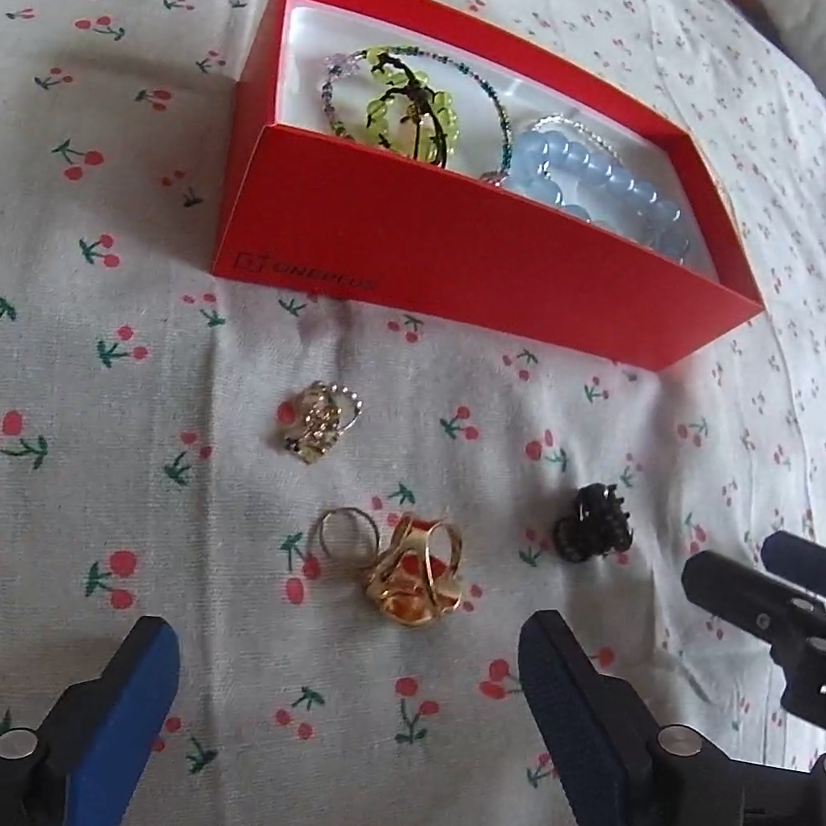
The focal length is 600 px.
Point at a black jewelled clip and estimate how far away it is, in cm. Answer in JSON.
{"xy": [593, 528], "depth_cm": 17.0}
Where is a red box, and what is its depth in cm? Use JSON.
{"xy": [323, 214], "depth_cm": 13.5}
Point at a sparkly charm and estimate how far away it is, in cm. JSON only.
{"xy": [323, 404], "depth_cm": 15.7}
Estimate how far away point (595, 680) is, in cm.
8.6
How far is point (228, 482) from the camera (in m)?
0.140
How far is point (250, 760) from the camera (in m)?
0.119
